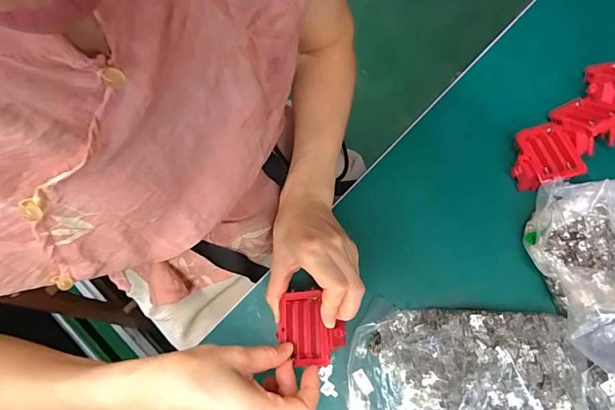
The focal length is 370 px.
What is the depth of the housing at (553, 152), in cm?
39.7
